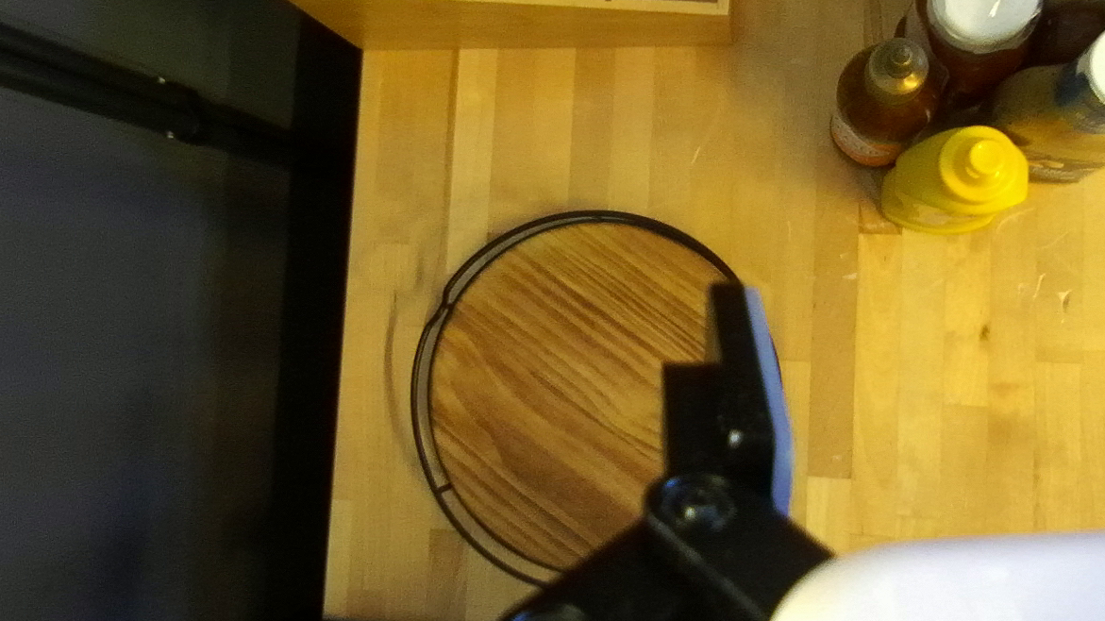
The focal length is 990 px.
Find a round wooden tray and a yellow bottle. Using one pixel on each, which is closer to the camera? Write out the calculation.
Round wooden tray: pixel (573, 309), depth ≈ 65.5 cm
Yellow bottle: pixel (957, 177), depth ≈ 51.7 cm
Compare the depths: 51.7 < 65.5
Answer: yellow bottle
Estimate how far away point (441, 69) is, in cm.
70.8
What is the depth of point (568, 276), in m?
0.657
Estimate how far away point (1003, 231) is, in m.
0.643
